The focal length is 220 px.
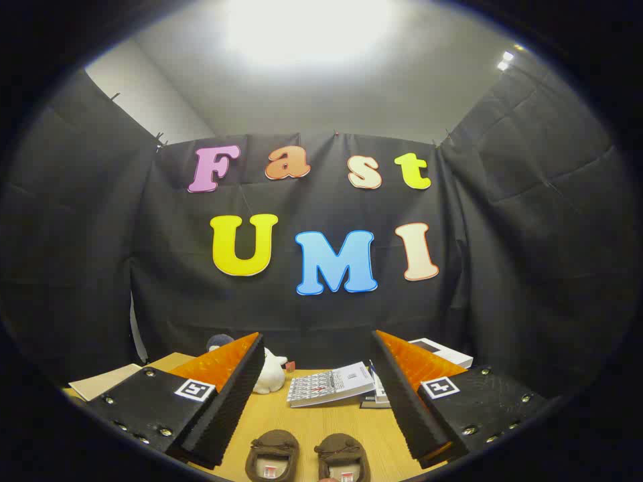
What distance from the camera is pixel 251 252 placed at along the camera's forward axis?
36.22 inches

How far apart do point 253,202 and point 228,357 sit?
95.6 centimetres

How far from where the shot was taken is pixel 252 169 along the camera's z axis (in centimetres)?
101.6

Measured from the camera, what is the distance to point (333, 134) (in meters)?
1.11

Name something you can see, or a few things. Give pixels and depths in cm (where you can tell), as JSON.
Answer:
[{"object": "booklet", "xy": [329, 383], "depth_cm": 47.9}, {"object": "white figurine", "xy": [269, 374], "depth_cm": 51.9}, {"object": "wooden table", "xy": [312, 419]}]

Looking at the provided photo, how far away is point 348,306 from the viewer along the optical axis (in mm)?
887

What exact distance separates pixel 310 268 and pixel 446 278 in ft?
2.13

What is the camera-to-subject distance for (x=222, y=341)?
1.726 ft

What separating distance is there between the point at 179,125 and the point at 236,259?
193.6cm

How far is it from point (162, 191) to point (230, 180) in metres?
0.40

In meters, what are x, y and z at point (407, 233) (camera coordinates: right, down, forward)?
(0.402, -0.044, 0.973)

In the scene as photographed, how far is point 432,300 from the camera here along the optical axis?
35.48 inches

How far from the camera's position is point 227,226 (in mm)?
934

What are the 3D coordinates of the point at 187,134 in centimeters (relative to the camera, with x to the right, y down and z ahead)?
(-140.9, -132.4, 174.5)

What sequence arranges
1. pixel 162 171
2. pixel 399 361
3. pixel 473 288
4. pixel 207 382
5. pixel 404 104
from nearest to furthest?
pixel 207 382, pixel 399 361, pixel 473 288, pixel 162 171, pixel 404 104

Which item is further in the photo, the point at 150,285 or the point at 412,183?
the point at 412,183

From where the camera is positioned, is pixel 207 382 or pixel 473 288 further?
pixel 473 288

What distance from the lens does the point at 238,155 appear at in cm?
103.3
